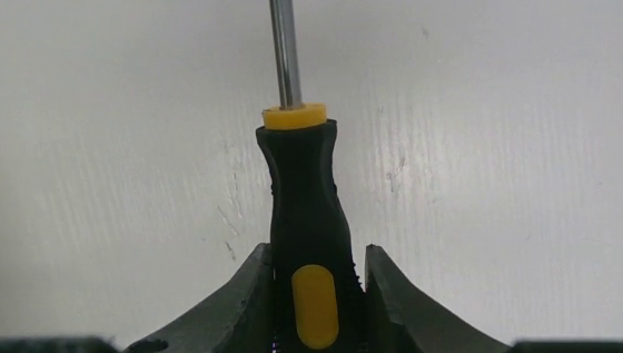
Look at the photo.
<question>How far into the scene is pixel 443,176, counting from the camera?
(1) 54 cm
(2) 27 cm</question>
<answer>(2) 27 cm</answer>
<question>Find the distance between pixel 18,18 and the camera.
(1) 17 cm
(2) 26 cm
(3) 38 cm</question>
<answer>(2) 26 cm</answer>
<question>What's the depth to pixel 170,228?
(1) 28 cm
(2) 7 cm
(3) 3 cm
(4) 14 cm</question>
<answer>(1) 28 cm</answer>
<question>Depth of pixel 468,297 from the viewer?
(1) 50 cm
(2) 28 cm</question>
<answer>(2) 28 cm</answer>
